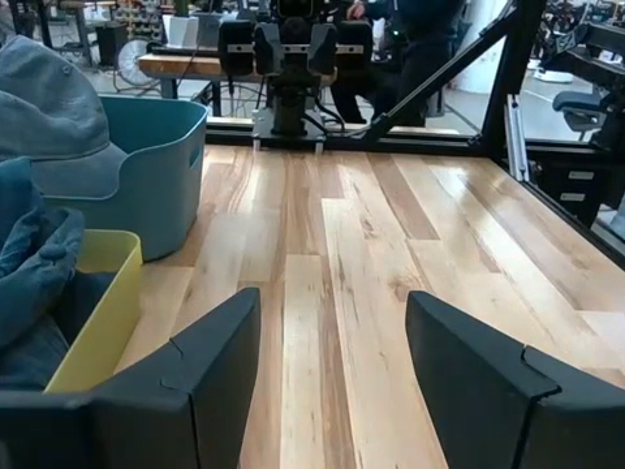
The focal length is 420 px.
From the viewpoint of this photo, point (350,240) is 47.7 cm away.
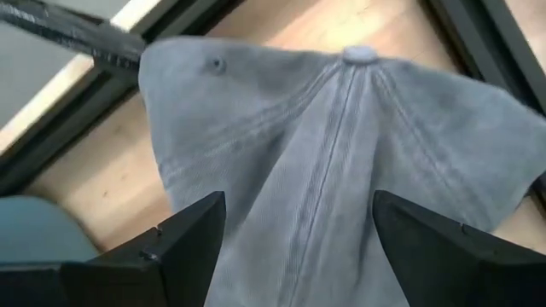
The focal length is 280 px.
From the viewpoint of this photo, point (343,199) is 11.4 cm away.
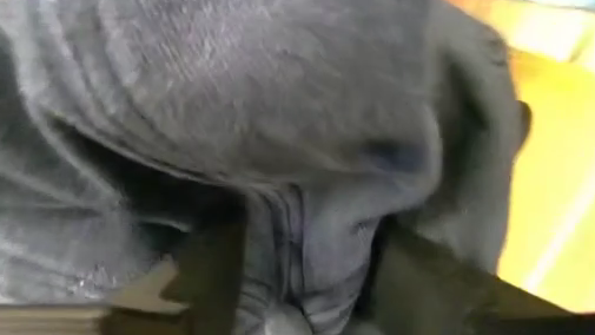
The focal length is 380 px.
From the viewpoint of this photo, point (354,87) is 7.2 cm away.
